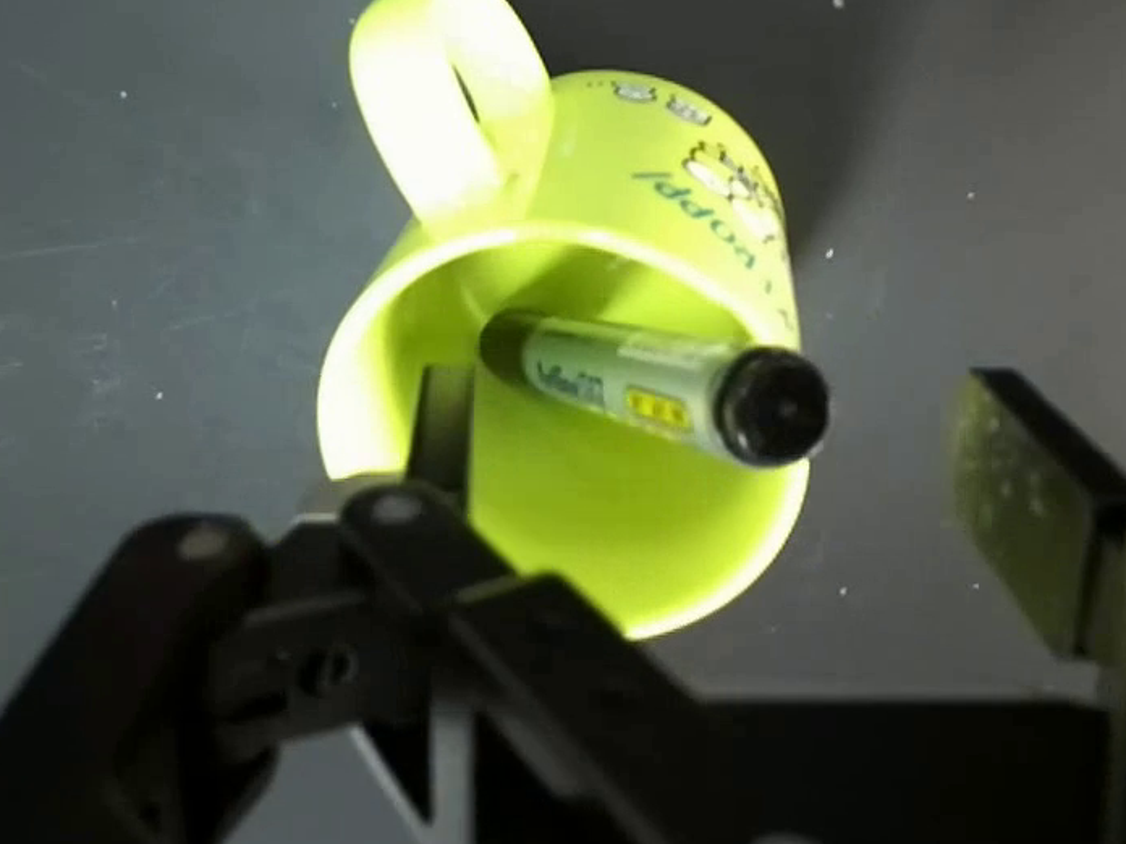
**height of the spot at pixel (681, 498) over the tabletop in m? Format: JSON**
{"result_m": 0.07}

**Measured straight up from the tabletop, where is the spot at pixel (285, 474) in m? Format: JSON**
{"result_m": 0.00}

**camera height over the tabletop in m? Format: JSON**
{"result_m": 0.27}

